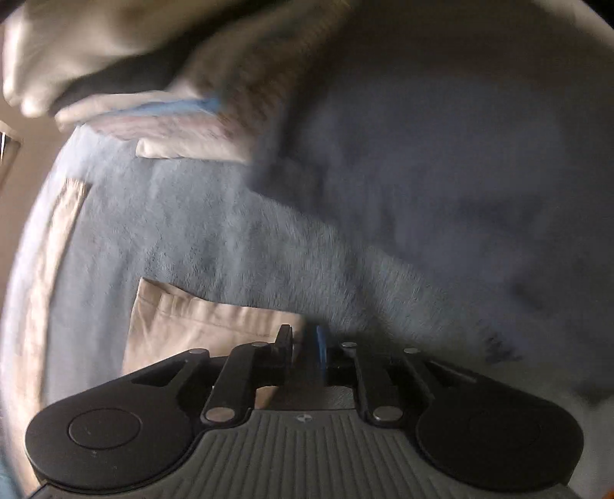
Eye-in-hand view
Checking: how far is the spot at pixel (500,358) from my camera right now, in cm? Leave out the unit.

12.4

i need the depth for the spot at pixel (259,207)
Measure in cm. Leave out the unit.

19.2

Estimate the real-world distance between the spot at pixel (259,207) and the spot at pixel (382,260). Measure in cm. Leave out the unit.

8.9

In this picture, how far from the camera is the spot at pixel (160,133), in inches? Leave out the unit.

7.9

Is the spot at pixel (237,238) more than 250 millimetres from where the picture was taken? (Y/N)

N

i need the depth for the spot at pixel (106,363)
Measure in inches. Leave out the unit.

8.3

